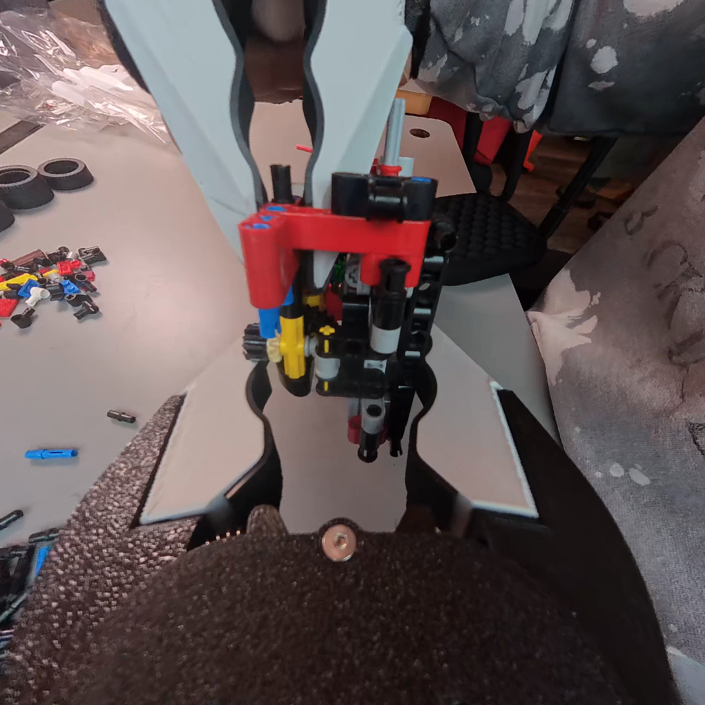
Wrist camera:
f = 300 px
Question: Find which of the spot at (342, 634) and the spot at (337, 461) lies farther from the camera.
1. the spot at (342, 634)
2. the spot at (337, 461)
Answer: 2.

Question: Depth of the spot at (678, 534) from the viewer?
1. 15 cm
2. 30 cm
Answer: 1.

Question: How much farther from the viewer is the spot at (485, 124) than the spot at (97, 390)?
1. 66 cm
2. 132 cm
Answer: 1.

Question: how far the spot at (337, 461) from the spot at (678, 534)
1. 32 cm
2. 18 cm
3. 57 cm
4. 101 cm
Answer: 2.

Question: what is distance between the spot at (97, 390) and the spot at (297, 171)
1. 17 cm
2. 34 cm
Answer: 2.

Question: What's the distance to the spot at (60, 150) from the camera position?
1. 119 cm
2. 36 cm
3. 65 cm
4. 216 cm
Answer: 2.

